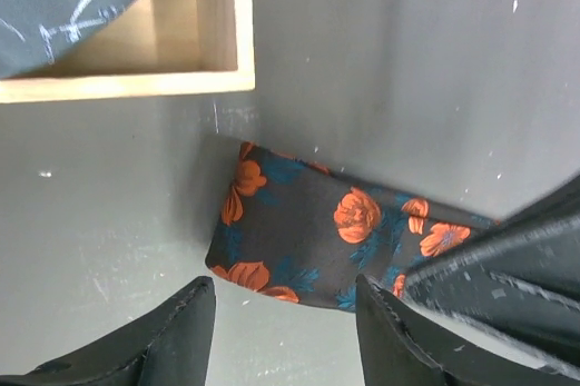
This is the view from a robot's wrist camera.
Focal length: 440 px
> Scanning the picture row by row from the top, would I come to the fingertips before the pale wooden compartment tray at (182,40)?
No.
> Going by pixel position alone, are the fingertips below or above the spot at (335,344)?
Above.
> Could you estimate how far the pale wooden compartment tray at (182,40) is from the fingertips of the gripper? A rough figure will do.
12 cm.
